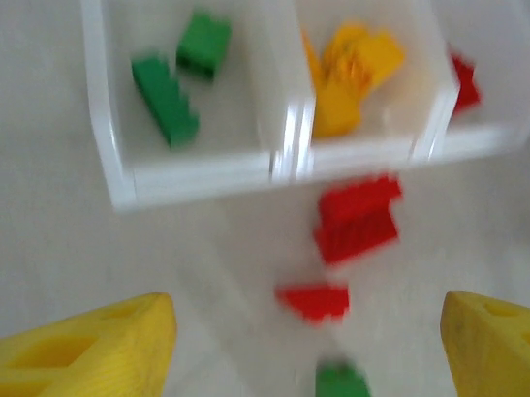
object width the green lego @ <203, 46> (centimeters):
3.3
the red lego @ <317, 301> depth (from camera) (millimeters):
263
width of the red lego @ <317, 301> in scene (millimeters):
29
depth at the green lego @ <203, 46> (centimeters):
28.5
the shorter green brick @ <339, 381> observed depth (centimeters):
25.8
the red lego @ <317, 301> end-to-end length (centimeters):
4.4
